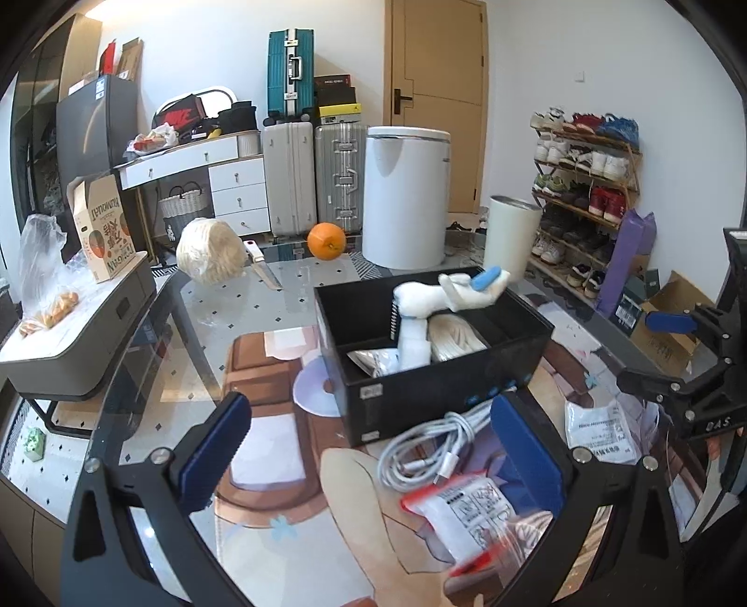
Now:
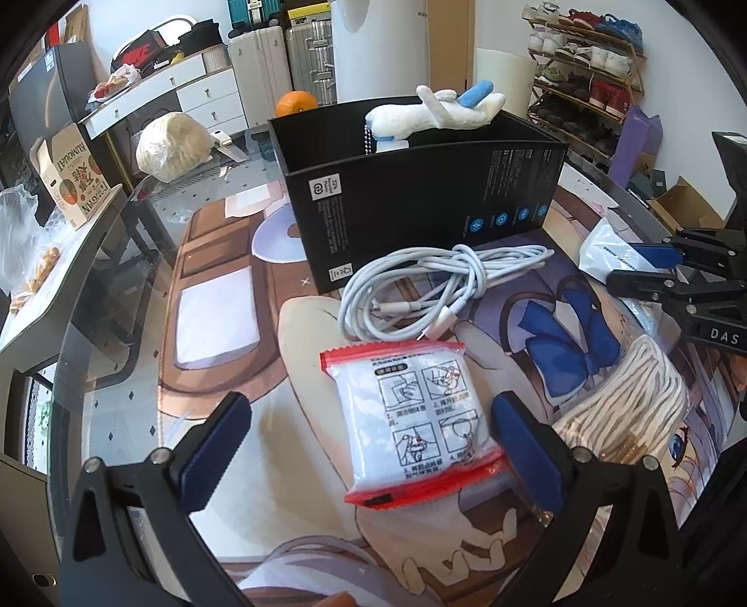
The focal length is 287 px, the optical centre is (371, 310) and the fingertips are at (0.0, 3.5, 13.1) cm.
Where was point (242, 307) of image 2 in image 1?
[288, 448]
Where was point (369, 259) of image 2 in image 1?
[393, 433]
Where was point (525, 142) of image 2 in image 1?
[518, 339]
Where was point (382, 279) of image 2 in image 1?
[401, 450]
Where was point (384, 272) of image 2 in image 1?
[403, 445]
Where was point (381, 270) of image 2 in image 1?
[401, 444]
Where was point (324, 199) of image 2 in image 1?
[369, 398]
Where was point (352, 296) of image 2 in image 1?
[381, 461]
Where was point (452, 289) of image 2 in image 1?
[450, 442]
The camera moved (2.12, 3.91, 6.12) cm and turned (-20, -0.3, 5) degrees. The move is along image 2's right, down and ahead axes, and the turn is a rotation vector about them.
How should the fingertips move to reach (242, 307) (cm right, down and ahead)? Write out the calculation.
Same point in image 1: (288, 448)
Lens distortion: noticeable, but triangulation still works here
Without the rotation = (288, 448) rotated by (20, 0.3, -5) degrees = (305, 344)
Shift in x = 305 - 242 = 63 px
Pixels from centre = 305 - 371 = -66 px
Depth = (focal length × move right - pixels from centre × move ahead) / shift = (287 × 2.12 - (-66) × 6.12) / 63 = (608.44 - (-403.92)) / 63 = 1012.36 / 63 = 16.1 cm
Right of the camera ≈ -7.8 cm
Down from the camera ≈ -0.1 cm
From the fingertips = (right, down, depth) - fingertips = (-7.8, -0.1, 16.1) - (0.0, 3.5, 13.1) = (-7.8, -3.6, 3.0) cm
Between the fingers? no
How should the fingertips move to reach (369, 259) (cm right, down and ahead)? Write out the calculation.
Same point in image 1: (393, 433)
Lens distortion: too large to triangulate
Estimated depth ≈ 15.1 cm
Right of the camera = (x - centre x) × depth / focal length = (369 - 371) × 15.1 / 287 = -0.1 cm
Down from the camera = (y - centre y) × depth / focal length = (259 - 310) × 15.1 / 287 = -2.7 cm
From the fingertips = (right, down, depth) - fingertips = (-0.1, -2.7, 15.1) - (0.0, 3.5, 13.1) = (-0.1, -6.2, 2.0) cm
Between the fingers? no
